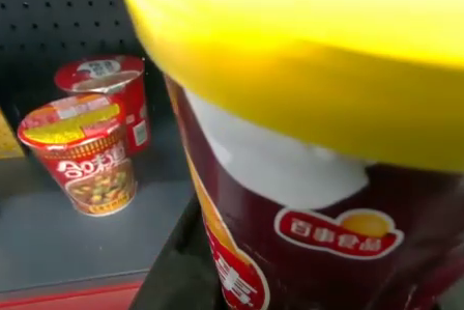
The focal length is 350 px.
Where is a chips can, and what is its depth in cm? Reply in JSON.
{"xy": [71, 131], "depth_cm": 30.7}
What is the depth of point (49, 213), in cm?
36.7
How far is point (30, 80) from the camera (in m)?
0.456
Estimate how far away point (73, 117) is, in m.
0.324
